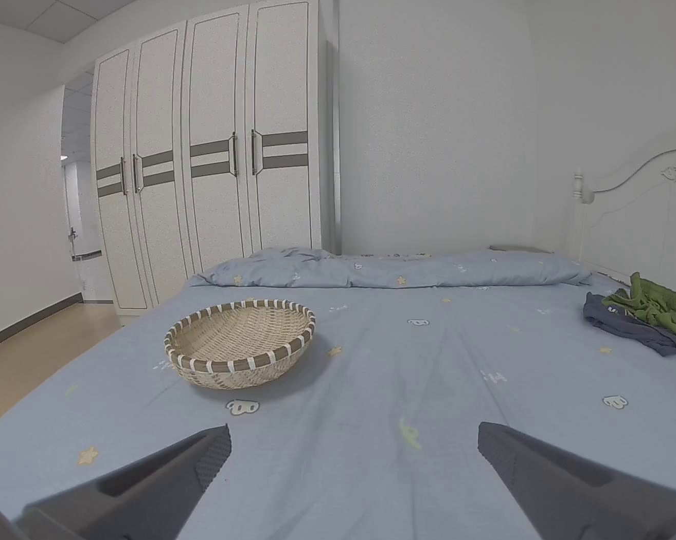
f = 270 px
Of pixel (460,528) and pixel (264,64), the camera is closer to pixel (460,528).
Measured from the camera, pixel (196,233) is 1.48 meters away.
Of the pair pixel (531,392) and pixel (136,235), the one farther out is pixel (136,235).
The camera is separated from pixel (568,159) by 1.31 meters.
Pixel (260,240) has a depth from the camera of 1.47 meters.
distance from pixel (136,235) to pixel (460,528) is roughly 2.01 meters
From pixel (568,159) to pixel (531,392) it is 1.80 meters.
